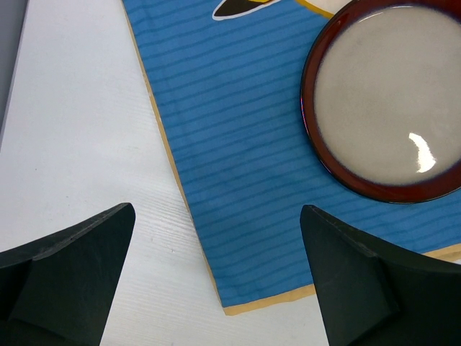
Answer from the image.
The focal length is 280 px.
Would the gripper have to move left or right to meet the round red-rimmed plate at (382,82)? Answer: Right
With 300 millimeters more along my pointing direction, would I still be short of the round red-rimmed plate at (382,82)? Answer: No
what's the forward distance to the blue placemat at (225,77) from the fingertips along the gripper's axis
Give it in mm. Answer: Around 169 millimeters
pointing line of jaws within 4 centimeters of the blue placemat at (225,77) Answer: Yes
